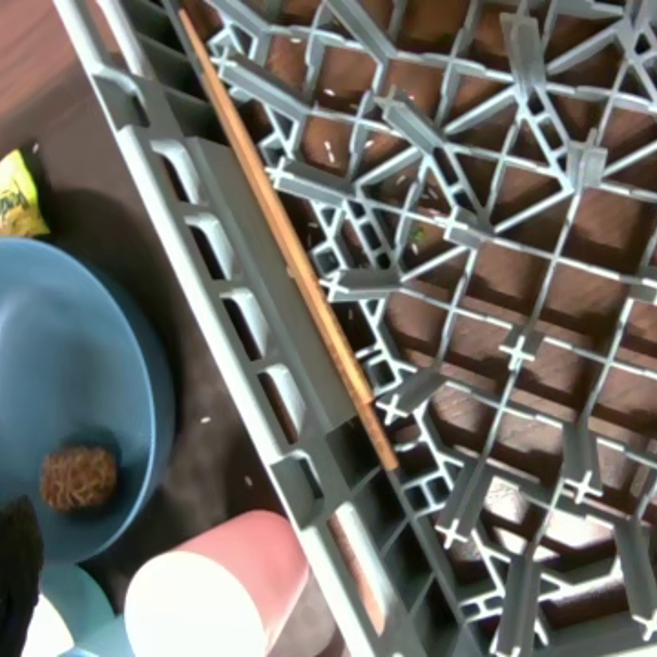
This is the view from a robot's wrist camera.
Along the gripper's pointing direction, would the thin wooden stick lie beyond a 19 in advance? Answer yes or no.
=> no
